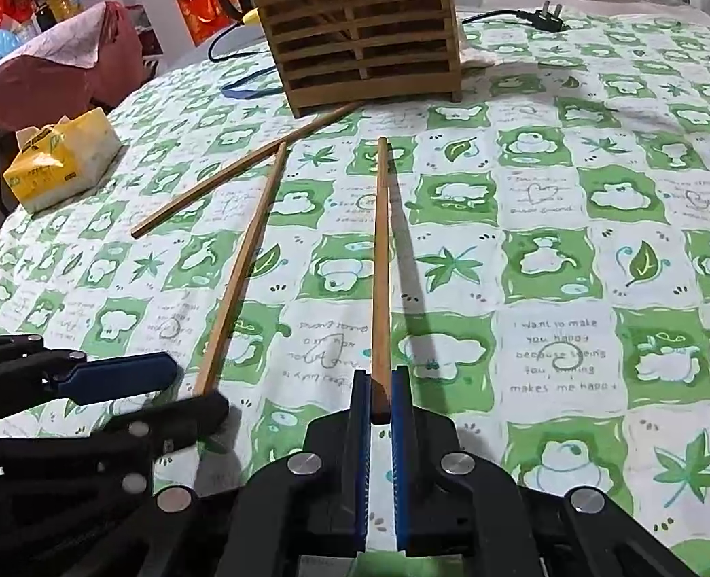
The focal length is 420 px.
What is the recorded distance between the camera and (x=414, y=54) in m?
0.27

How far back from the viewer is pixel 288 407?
0.521ft

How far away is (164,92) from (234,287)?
476 mm

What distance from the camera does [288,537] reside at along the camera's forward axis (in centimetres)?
6.1

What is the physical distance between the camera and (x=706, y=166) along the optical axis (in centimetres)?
17.8

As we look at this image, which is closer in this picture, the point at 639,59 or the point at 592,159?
the point at 592,159

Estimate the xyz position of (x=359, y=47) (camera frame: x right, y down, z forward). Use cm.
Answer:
(0.1, -17.8, 27.4)

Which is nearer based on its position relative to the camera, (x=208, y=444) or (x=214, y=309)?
(x=208, y=444)

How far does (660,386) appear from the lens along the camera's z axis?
0.12 meters

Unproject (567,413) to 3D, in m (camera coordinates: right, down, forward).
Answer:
(0.072, 0.044, 0.126)

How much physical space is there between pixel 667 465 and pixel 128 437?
0.17 m

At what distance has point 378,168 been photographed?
241mm

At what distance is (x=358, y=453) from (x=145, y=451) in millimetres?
68

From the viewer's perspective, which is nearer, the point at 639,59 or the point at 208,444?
the point at 208,444

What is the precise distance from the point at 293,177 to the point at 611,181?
0.19m

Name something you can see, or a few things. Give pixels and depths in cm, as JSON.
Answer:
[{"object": "slatted wooden holder", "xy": [361, 37], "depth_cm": 26.9}, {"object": "yellow tissue pack", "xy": [62, 161], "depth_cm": 33.2}, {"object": "bench", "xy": [687, 264], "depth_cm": 14.6}]

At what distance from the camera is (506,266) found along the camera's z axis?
17.5 cm

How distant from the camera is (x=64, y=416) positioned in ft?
0.59
